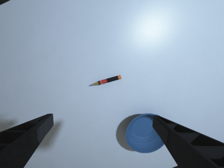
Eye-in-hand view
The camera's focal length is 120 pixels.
Prompt: What distance separates the marker @ (107, 80) from the camera? No need to be exact.
Response: ~31 centimeters

Prompt: Give the depth of the bowl @ (143, 134) relative to the camera. No need to be exact.
Response: ~37 centimeters

Prompt: How far into the scene is point (192, 95), counting from the camera? No need to be exact.
Response: ~36 centimeters

Prompt: Camera-wise, point (162, 152) or point (160, 35), which is closer?
Response: point (160, 35)

Prompt: At what distance from the camera does point (32, 164) appear? No need to be exact.
Response: ~36 centimeters

Prompt: Point (119, 71) — depth? No need to be exact.
Response: ~32 centimeters

Prompt: Find the distance between point (66, 15) and the camera. No need to be exact.
Response: ~28 centimeters

Prompt: Give me the range from the camera to point (152, 52). No need to be exact.
Response: ~32 centimeters

